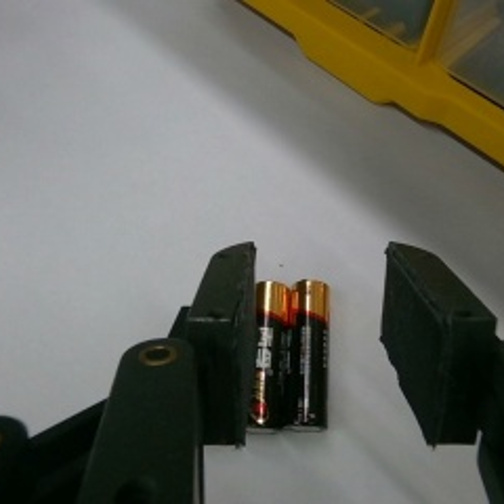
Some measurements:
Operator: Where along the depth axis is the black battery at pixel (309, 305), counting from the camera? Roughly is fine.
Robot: 16 centimeters
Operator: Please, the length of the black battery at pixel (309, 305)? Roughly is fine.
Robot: 5 centimeters
